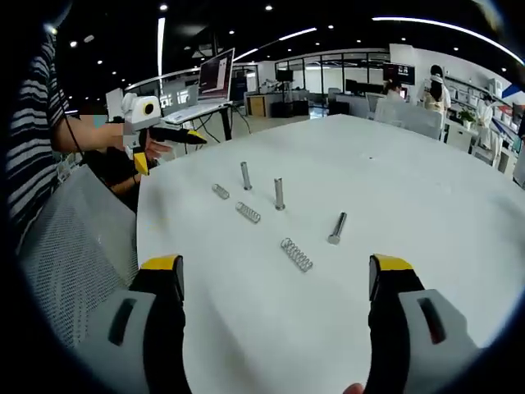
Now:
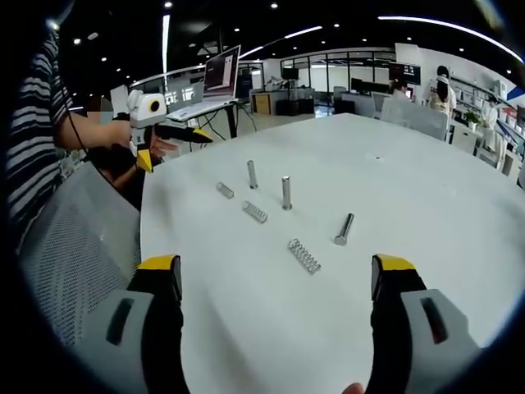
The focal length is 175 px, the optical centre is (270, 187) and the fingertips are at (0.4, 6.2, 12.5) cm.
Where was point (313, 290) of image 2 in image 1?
[308, 289]
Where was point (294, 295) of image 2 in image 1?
[287, 293]
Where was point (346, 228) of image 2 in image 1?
[340, 227]
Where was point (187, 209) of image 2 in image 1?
[183, 211]
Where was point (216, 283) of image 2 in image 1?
[215, 282]
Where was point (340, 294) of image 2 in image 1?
[334, 292]
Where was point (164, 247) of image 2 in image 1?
[160, 249]
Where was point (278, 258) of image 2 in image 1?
[272, 258]
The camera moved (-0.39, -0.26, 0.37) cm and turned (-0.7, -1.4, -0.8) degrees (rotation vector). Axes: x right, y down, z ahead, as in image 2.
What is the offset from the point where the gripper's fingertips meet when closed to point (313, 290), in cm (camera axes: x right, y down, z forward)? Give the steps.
In image 1: (308, 289)
Lens distortion: too large to triangulate
Estimated depth ≈ 16.9 cm
Right of the camera ≈ 5.0 cm
Down from the camera ≈ 11.7 cm
From the fingertips = (right, down, depth) - fingertips = (5.0, 11.7, 16.9) - (0.4, 6.2, 12.5) = (4.6, 5.5, 4.4) cm
Would the fingertips close on that exact spot? no
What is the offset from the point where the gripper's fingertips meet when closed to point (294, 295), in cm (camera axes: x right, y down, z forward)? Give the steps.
In image 1: (287, 293)
Lens distortion: too large to triangulate
Estimated depth ≈ 16.6 cm
Right of the camera ≈ 2.7 cm
Down from the camera ≈ 12.1 cm
From the fingertips = (right, down, depth) - fingertips = (2.7, 12.1, 16.6) - (0.4, 6.2, 12.5) = (2.3, 5.9, 4.1) cm
Would the fingertips close on that exact spot? no
